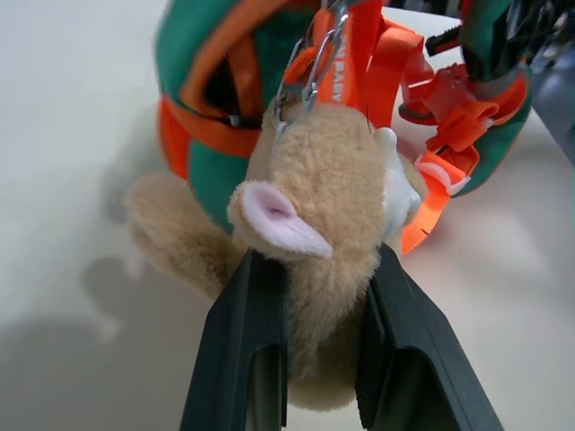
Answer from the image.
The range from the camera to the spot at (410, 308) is 0.064 m.
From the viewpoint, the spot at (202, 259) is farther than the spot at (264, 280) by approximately 0.022 m.
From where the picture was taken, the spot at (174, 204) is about 0.096 m away.
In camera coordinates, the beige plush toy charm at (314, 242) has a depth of 0.067 m.
